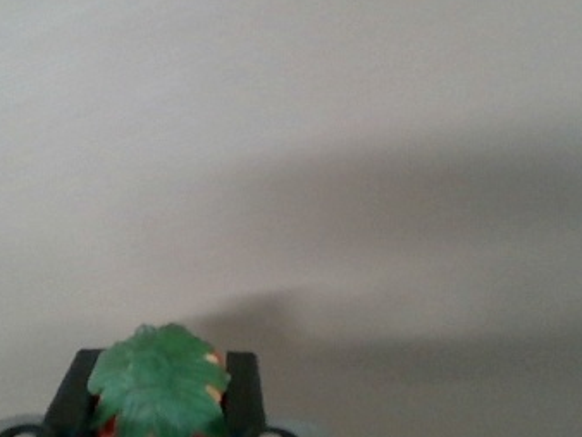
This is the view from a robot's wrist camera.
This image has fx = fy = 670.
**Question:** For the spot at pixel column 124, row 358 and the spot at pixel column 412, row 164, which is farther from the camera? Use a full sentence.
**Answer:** Of the spot at pixel column 124, row 358 and the spot at pixel column 412, row 164, the one sitting further away is the spot at pixel column 412, row 164.

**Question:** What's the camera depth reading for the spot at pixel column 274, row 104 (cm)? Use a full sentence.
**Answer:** The estimated depth of the spot at pixel column 274, row 104 from the camera is 19.1 centimeters.

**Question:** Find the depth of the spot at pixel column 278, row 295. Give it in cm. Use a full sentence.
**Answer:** From the lens, the spot at pixel column 278, row 295 is about 20.0 centimeters away.

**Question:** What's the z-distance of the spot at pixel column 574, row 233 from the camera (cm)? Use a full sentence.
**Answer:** Relative to the camera, the spot at pixel column 574, row 233 sits at a depth of 19.4 centimeters.

